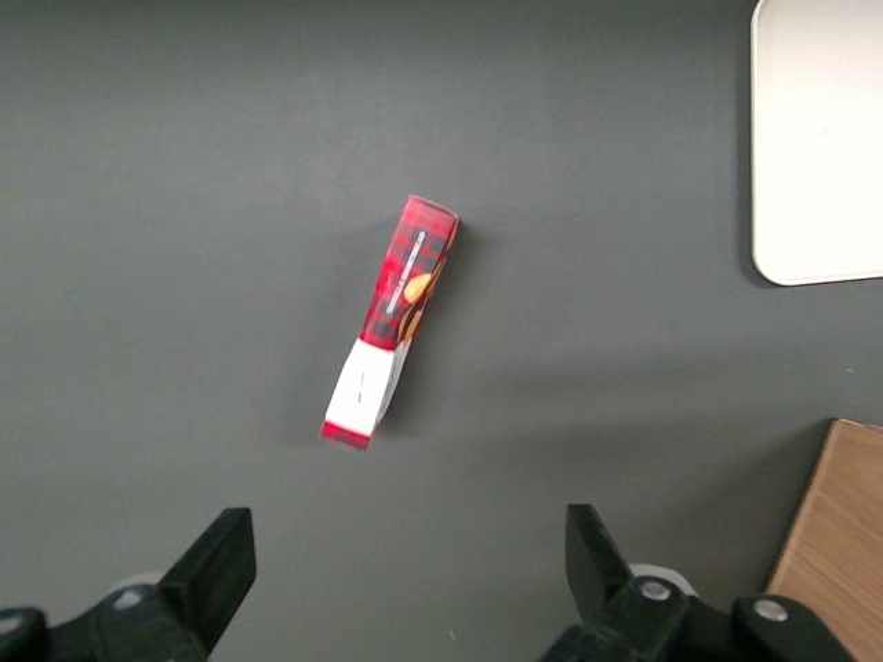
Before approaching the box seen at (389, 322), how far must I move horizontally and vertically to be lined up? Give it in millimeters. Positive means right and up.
-29, 22
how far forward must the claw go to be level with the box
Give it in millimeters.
259
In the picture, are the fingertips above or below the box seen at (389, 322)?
below
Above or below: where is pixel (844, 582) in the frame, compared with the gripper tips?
below
